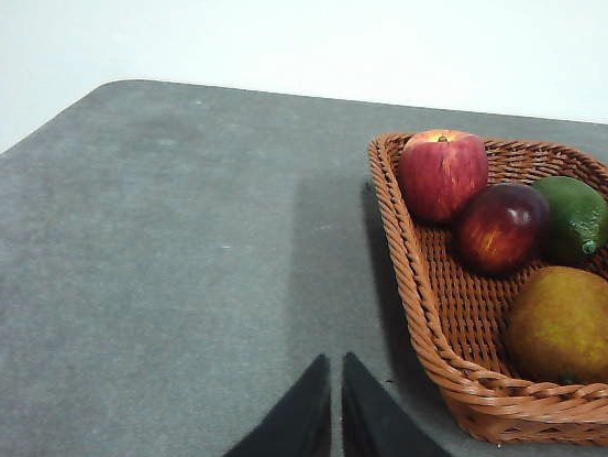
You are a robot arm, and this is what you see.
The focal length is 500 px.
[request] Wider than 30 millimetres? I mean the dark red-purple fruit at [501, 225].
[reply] yes
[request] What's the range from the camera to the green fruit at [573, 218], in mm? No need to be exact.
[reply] 345
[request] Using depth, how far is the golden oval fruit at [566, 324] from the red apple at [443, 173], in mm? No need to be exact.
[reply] 152
